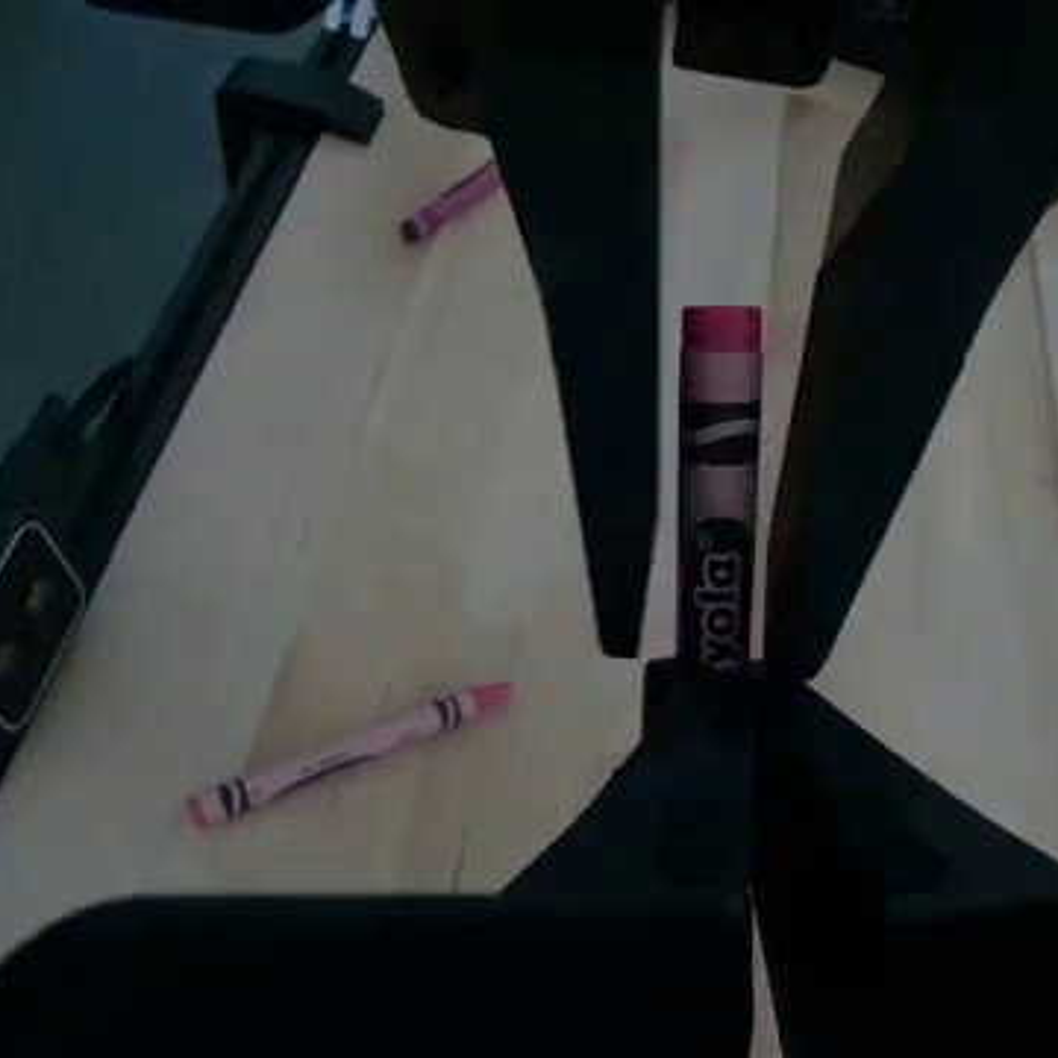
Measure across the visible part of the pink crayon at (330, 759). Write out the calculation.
True span ≈ 9.2 cm
Endpoints: (191, 816), (509, 686)
Apparent span = √((509 − 191)² + (816 − 686)²) = 344 px
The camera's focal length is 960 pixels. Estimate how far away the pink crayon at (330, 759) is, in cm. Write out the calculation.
Depth = focal length × true span ÷ apparent span = 960 × 9.2 ÷ 344 = 25.7 cm
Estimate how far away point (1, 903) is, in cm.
23.2
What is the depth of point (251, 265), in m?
0.350
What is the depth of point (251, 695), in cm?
27.3
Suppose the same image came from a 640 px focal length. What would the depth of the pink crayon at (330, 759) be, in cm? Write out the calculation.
Depth = focal length × true span ÷ apparent span = 640 × 9.2 ÷ 344 = 17.1 cm
